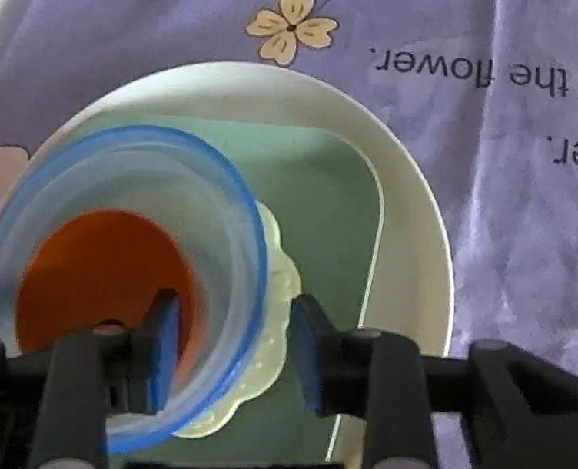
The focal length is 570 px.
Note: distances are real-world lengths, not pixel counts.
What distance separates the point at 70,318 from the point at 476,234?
0.141m

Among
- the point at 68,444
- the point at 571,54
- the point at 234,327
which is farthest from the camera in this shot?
the point at 571,54

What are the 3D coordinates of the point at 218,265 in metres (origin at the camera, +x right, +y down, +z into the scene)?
(-0.018, 0.008, 0.148)

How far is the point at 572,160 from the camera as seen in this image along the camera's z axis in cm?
20.1

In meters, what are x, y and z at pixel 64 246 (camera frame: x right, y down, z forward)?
(-0.064, 0.004, 0.156)

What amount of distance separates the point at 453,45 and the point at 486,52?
1.5 cm

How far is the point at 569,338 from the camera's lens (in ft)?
0.600

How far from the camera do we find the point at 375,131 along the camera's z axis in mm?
199

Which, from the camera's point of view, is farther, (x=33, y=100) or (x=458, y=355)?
(x=33, y=100)

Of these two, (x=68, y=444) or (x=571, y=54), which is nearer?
(x=68, y=444)

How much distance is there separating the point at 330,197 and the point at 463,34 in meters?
0.098

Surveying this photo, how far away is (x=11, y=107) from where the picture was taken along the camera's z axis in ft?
0.899

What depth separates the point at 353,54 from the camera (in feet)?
0.773

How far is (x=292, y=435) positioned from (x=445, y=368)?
3.80 inches

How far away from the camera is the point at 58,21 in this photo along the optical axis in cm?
28.3

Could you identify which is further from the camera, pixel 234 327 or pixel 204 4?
pixel 204 4

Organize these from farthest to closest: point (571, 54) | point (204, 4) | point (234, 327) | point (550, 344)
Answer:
point (204, 4), point (571, 54), point (550, 344), point (234, 327)

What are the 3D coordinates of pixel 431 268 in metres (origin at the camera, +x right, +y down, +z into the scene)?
(0.046, 0.011, 0.180)

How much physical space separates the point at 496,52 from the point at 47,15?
0.784 feet

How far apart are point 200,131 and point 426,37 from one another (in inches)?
4.13

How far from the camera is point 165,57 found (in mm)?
256

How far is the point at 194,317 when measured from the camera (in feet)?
0.476

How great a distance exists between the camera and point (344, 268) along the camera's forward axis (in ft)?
0.629
